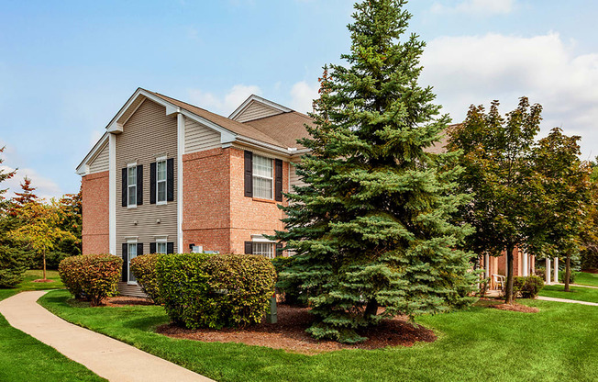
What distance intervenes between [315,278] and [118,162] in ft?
43.9

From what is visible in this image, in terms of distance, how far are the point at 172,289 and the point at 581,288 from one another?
25098mm

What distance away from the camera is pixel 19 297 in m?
18.2

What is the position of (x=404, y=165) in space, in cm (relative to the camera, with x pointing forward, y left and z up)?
(973, -245, 58)

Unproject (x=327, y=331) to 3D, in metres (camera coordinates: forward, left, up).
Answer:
(8.39, -0.58, -2.79)

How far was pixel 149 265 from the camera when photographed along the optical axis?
1392cm

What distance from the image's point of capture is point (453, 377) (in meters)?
6.44

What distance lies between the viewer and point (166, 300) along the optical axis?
9.95 m

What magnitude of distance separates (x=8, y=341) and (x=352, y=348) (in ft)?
24.0

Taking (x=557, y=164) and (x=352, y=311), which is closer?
(x=352, y=311)

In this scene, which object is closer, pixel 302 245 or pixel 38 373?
pixel 38 373

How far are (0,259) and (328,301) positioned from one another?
22.8 m

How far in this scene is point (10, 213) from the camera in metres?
28.4

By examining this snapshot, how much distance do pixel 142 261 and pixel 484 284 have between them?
14.4 meters

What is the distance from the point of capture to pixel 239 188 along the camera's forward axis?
14727 mm

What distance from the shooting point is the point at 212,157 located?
1505 centimetres

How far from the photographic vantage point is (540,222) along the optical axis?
1359cm

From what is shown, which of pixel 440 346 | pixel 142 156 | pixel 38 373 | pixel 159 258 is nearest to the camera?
pixel 38 373

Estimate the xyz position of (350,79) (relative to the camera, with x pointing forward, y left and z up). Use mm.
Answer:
(9539, -1175, 2527)

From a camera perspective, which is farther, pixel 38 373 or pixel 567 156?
pixel 567 156

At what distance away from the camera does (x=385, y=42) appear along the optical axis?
10109 millimetres

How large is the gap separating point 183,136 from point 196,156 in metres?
1.17

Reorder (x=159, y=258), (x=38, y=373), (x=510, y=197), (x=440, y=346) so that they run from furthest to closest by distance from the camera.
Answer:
(x=510, y=197) → (x=159, y=258) → (x=440, y=346) → (x=38, y=373)
